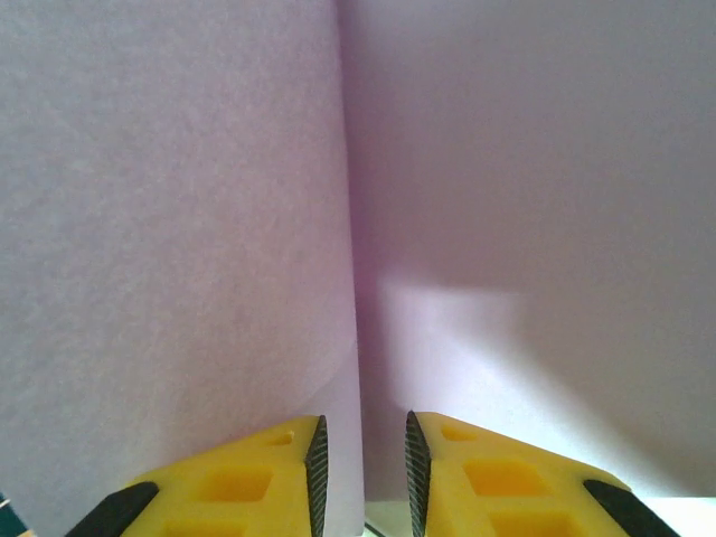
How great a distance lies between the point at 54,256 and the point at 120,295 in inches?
0.43

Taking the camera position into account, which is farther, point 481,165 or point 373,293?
point 373,293

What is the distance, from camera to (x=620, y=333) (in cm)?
8.0

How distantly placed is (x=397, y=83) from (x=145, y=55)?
0.052m

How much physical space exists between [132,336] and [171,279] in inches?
0.43

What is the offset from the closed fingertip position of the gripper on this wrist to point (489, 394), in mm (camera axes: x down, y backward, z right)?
(-4, -17, 31)

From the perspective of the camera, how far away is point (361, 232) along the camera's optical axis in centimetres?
12.1

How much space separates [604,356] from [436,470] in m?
0.042

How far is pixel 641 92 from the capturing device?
65 millimetres

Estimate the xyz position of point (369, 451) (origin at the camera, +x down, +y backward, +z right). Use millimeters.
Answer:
(61, -151, 4)

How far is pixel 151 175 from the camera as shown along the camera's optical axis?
69 millimetres

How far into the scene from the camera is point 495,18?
0.257 feet

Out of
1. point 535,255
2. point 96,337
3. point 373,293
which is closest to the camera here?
point 96,337

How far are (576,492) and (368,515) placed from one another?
0.124 meters

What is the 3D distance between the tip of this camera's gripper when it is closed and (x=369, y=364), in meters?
0.047

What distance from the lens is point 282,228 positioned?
0.093m

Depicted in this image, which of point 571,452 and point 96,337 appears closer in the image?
point 96,337

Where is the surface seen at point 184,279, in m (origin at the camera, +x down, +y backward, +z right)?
(0.001, -0.076, -0.030)

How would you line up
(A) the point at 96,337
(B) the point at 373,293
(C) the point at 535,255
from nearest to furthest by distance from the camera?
1. (A) the point at 96,337
2. (C) the point at 535,255
3. (B) the point at 373,293

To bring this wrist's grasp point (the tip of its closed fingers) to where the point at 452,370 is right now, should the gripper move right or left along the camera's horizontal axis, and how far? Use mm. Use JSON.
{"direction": "right", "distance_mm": 23}

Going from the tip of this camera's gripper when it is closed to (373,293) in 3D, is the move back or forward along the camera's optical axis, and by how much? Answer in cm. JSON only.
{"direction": "forward", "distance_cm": 3.5}

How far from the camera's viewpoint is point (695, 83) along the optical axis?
0.061 meters

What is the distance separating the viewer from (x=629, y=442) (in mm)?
87

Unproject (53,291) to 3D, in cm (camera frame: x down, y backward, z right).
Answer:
(0.2, -6.0, -4.2)

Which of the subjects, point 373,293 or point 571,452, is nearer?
point 571,452

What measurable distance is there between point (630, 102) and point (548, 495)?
0.192 feet

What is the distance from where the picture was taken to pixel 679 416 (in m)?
0.078
